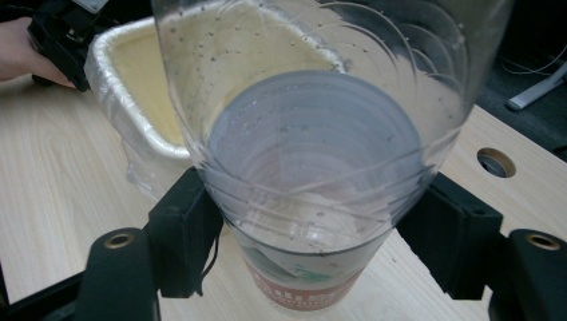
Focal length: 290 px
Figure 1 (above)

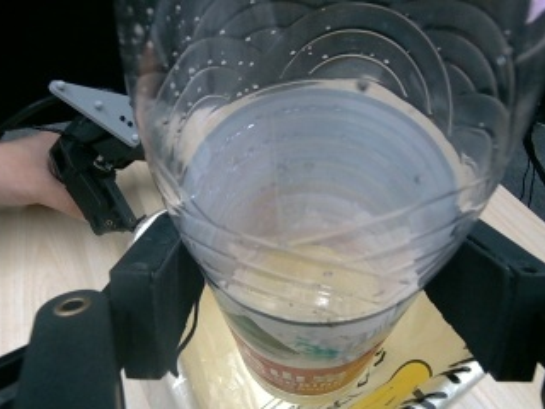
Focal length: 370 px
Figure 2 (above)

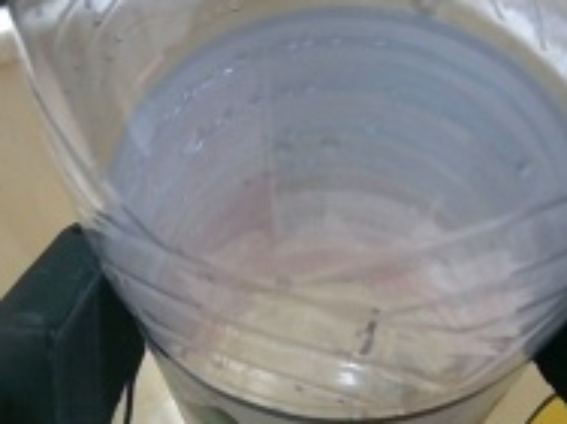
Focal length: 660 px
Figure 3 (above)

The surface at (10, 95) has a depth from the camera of 162 mm.
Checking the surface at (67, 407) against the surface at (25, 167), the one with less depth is the surface at (67, 407).
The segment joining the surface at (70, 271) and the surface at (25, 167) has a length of 106 mm.
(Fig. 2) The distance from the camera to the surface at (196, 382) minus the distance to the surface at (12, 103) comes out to -182 mm.
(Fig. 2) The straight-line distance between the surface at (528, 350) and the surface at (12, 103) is 570 mm.
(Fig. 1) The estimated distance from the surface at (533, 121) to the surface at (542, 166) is 1321 mm.
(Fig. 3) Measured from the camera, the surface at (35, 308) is 72 mm away.
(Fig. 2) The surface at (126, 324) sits 70 mm from the camera.
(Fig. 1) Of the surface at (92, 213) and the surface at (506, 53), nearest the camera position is the surface at (92, 213).
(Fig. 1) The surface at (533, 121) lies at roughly 1378 mm from the camera.
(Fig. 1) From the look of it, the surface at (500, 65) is 1648 mm from the camera.
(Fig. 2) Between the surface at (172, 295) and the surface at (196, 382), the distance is 245 mm.
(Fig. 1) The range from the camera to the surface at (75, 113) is 369 mm.
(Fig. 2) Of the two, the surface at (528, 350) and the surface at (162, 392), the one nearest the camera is the surface at (528, 350).
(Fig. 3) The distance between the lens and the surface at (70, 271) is 81 mm.
